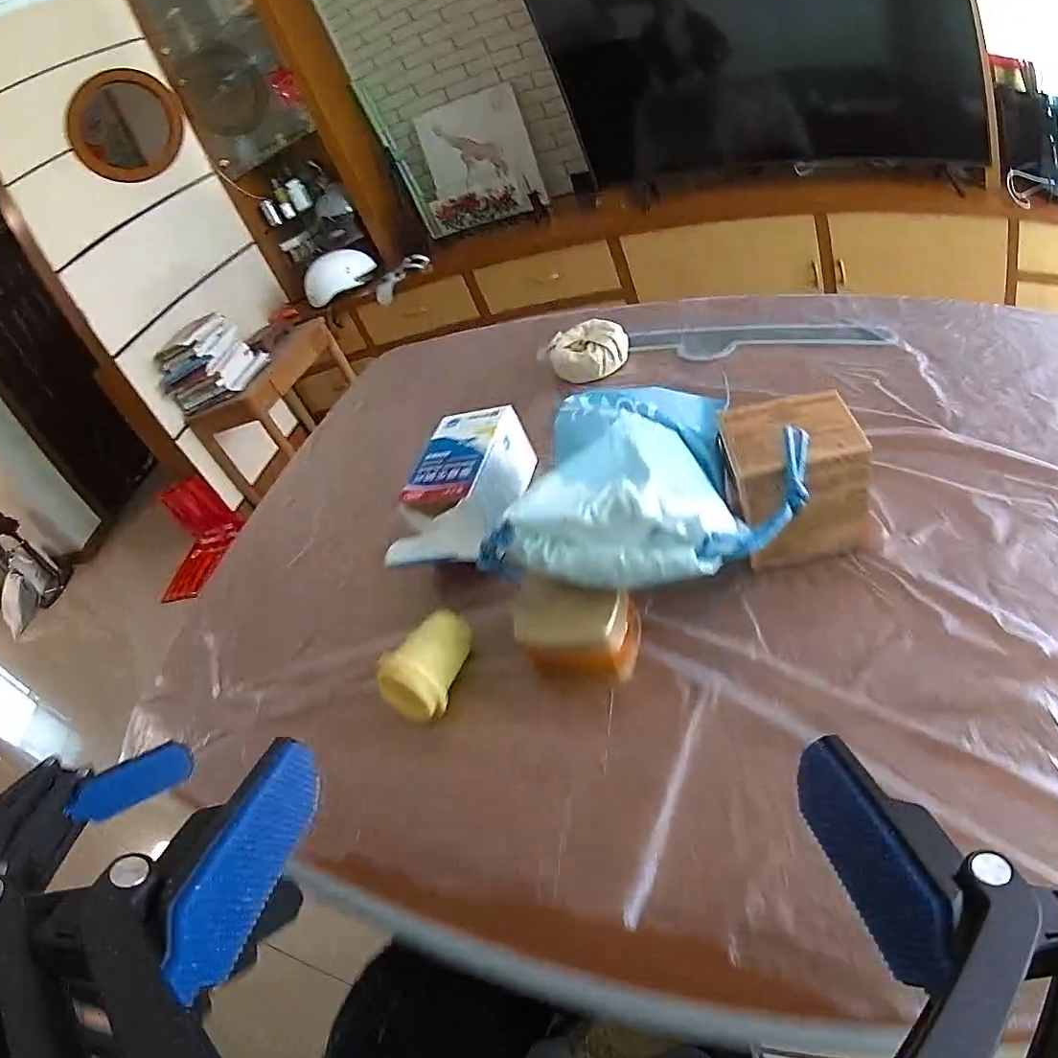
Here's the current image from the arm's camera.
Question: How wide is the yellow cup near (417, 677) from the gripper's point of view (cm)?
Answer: 2.9 centimeters

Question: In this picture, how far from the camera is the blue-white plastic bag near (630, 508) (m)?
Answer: 0.210 meters

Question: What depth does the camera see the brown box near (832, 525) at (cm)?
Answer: 23.8 centimeters

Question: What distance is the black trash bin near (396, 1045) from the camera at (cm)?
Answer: 26.8 centimeters

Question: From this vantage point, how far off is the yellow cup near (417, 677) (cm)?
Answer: 24.8 centimeters

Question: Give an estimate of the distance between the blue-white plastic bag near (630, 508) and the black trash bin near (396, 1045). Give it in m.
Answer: 0.340 meters

